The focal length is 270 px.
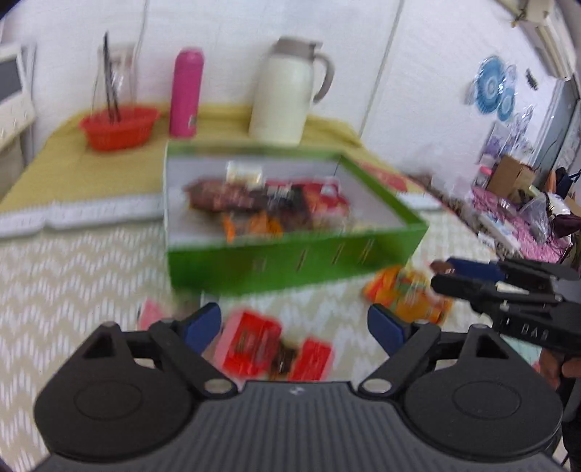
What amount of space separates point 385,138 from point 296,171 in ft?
1.93

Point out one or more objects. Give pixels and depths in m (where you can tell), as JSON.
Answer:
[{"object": "green box", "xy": [291, 254], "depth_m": 0.220}, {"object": "red snack packet", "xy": [251, 343]}]

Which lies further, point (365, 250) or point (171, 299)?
point (365, 250)

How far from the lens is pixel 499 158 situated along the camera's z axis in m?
1.23

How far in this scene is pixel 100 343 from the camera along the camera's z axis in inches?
2.78

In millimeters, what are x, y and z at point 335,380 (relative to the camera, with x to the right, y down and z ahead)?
(28, 107, 189)

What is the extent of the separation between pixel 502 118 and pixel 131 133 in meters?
1.60

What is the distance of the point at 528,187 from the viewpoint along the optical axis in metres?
1.17

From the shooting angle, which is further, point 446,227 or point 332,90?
point 332,90

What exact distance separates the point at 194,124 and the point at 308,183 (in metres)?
0.31

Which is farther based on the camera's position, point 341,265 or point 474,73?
point 474,73

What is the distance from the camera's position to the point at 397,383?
58 mm

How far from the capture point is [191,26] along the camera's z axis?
16.67 inches

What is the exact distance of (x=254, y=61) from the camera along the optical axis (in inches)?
21.34

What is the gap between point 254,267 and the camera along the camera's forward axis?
213mm

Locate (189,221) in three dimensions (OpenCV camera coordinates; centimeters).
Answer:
(-12.9, -2.3, 29.8)

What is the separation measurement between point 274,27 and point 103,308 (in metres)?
0.66

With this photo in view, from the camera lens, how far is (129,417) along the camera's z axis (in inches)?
1.58
